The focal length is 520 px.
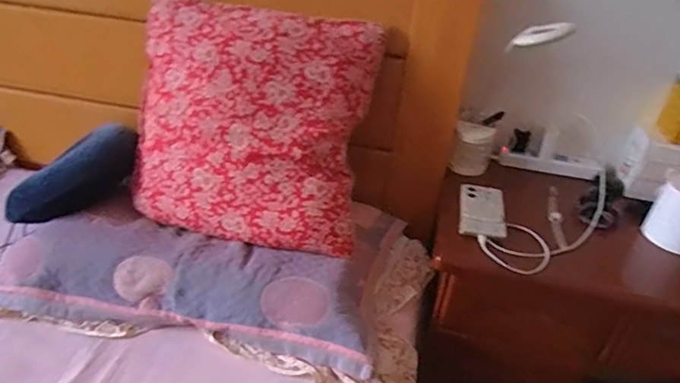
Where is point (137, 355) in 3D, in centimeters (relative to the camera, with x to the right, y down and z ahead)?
(-33.5, 27.1, 83.7)

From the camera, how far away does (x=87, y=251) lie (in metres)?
0.940

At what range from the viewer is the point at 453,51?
1027 mm

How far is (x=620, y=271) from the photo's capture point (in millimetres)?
1027

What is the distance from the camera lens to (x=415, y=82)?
1.050m

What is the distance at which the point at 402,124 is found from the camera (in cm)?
107.0

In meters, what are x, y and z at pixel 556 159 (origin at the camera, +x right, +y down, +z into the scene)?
(0.457, -0.064, 1.129)

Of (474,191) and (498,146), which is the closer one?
(474,191)

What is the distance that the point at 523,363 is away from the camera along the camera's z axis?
3.569 ft

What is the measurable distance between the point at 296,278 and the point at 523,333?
0.510 meters

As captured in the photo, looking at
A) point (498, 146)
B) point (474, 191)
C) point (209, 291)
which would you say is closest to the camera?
point (209, 291)

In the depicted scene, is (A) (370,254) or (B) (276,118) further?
(A) (370,254)

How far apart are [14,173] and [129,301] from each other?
0.668 metres

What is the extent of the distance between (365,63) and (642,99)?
599 mm

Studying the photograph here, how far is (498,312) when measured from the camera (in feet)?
3.529

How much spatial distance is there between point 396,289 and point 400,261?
6.4 centimetres

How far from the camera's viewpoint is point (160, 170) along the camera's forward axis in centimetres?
98.9

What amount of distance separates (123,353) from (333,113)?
542 millimetres

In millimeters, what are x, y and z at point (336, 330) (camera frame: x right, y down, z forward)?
(-7, 224, 820)

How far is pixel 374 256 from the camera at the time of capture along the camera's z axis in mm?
1040

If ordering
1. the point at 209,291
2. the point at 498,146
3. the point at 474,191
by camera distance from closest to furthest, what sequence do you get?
the point at 209,291, the point at 474,191, the point at 498,146

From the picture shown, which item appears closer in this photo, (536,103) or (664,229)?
(664,229)

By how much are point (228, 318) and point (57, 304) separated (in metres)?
0.320
